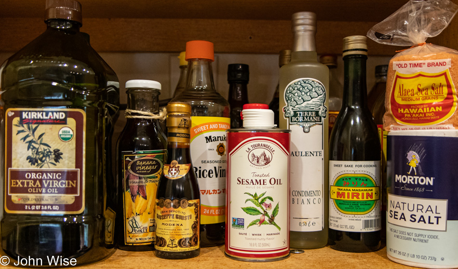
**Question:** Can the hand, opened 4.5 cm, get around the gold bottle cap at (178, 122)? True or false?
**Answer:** True.

